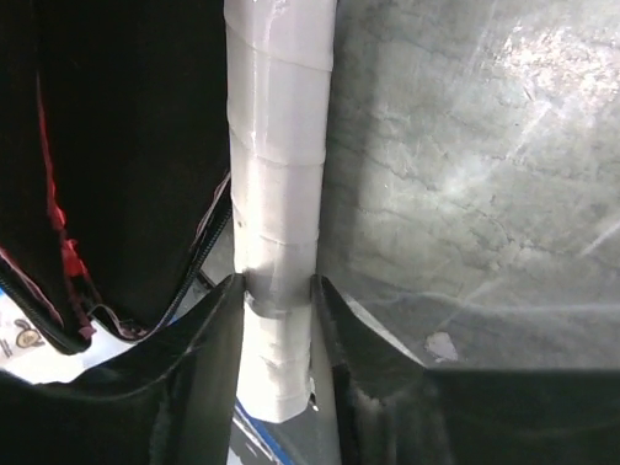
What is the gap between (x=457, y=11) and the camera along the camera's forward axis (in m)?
0.095

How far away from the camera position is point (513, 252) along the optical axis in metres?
0.105

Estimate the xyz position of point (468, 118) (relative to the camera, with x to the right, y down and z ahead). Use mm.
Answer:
(33, -24, 102)

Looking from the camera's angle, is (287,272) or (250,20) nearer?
(250,20)

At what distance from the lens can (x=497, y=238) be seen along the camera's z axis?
107 millimetres

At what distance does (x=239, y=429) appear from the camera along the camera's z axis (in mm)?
270

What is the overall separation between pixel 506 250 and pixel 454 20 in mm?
49

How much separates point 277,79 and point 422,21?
0.034m

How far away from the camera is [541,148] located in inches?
3.63

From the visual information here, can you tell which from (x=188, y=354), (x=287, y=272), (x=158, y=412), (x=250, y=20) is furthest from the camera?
(x=287, y=272)

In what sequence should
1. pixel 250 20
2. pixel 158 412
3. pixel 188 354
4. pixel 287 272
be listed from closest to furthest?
pixel 158 412 → pixel 188 354 → pixel 250 20 → pixel 287 272

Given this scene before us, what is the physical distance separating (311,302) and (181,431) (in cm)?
7.7

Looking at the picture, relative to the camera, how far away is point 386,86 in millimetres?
115

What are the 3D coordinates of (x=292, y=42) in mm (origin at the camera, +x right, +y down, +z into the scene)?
(-4, -42, 107)

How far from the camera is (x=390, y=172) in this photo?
0.124m

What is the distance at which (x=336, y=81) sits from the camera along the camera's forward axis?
127mm

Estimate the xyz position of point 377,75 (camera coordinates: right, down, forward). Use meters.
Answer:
(0.016, -0.038, 0.116)

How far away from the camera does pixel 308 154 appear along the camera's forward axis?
0.399 ft

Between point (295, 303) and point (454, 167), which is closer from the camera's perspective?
point (454, 167)

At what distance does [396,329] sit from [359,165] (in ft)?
0.163

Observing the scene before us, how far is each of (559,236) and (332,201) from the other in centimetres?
6.6

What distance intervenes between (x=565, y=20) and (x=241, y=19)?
6.4cm

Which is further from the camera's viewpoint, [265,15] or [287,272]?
[287,272]
